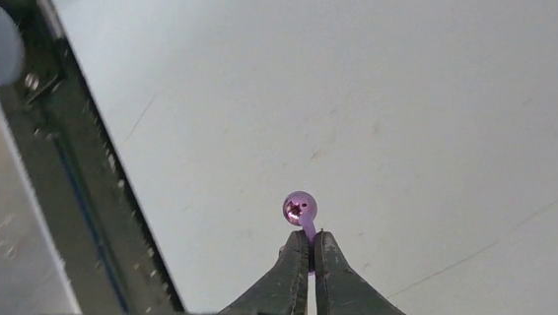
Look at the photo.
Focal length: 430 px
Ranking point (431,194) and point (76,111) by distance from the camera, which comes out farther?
point (76,111)
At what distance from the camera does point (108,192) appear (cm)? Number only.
44.8
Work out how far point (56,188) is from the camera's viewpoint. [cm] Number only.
47.7
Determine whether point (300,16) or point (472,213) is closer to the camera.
point (472,213)
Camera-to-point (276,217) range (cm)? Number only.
36.7
